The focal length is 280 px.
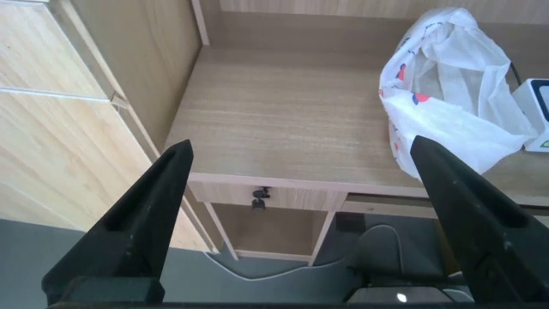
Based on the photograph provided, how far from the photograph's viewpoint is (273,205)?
1.822 feet

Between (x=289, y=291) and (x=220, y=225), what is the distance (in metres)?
0.440

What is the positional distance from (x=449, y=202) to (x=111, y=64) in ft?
1.333

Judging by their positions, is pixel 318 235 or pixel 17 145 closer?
pixel 17 145

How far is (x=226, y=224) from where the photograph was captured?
798 mm

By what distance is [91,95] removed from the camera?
0.386 meters

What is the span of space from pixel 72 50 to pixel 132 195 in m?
0.324

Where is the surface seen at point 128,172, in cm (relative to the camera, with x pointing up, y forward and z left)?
(-2.1, 55.6, 27.9)

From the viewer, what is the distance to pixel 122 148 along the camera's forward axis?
19.23 inches

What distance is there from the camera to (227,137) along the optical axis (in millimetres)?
487

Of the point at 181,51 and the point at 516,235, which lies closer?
the point at 516,235

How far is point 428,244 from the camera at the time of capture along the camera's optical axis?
1091 mm

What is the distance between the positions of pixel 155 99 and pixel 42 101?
0.502 ft

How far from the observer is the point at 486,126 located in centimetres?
35.9

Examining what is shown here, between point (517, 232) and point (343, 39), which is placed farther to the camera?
point (343, 39)

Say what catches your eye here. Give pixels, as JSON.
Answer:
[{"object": "bag", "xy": [446, 94]}, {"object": "scanner", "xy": [538, 98]}]

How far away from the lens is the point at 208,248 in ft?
3.205

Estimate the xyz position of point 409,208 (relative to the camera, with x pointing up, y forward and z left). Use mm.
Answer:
(-87, 533, -259)
